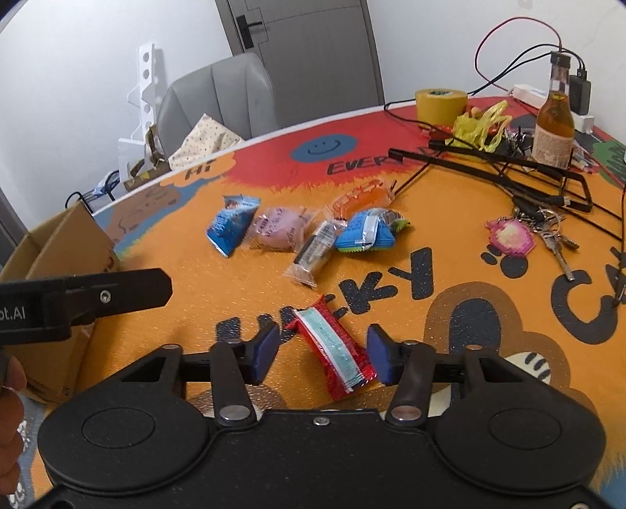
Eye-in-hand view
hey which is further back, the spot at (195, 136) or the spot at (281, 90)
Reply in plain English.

The spot at (281, 90) is the more distant one.

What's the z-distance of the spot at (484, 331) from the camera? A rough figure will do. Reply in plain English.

Close to 163 mm.

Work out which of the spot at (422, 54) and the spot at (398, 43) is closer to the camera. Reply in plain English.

Closer: the spot at (422, 54)

